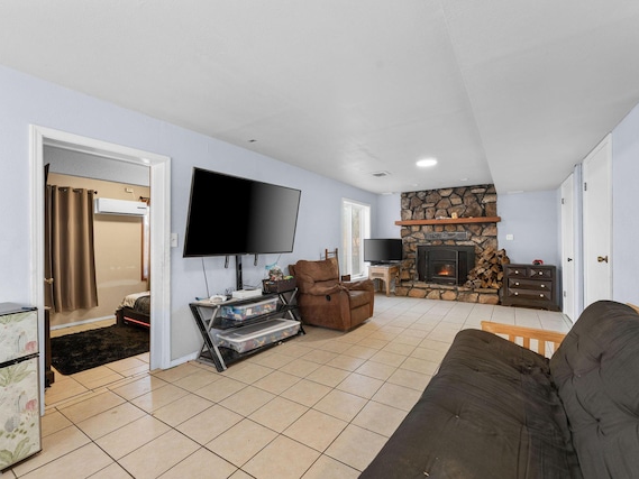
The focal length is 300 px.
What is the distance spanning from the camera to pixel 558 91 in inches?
70.7

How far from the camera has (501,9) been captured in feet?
3.86

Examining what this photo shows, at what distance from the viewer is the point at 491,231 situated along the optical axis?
5.89m

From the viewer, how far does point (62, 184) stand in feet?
14.6

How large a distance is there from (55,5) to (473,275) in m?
6.31

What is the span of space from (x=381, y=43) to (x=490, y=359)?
6.16 feet

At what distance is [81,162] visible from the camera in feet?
14.2

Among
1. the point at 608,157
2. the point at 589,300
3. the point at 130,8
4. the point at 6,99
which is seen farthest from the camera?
the point at 589,300

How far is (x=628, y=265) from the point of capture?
2.06 m

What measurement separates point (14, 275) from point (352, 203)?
489 centimetres

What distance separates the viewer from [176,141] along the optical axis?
300cm

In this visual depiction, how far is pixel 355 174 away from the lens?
491 cm

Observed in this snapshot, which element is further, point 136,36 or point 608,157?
point 608,157

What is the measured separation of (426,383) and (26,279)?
3015 millimetres

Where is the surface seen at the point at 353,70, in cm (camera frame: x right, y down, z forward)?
(22, -108, 193)

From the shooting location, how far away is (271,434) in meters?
1.90

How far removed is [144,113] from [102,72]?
0.65m

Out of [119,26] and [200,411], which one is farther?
[200,411]

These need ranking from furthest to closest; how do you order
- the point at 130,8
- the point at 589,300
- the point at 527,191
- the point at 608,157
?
1. the point at 527,191
2. the point at 589,300
3. the point at 608,157
4. the point at 130,8

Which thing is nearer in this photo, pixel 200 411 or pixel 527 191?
pixel 200 411

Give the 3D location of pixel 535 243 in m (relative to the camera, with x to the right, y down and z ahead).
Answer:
(4.08, 0.09, 5.51)

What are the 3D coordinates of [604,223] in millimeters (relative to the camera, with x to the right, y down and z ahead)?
(2590, -142, 2618)

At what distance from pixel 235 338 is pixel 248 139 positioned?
6.87 feet
